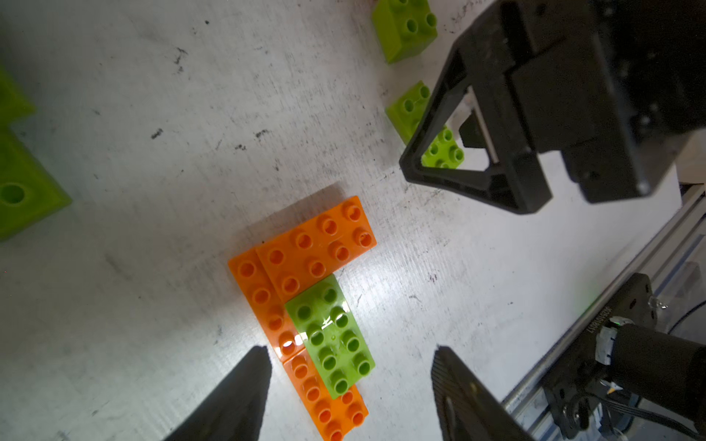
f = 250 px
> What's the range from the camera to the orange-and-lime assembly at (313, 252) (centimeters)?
about 13.6cm
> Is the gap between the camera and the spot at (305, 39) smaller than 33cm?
yep
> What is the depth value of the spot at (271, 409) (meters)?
about 0.150m
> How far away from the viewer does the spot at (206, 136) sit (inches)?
about 5.2in
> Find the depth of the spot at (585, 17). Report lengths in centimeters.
about 7.3cm
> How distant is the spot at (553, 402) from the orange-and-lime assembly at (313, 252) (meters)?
about 0.285m
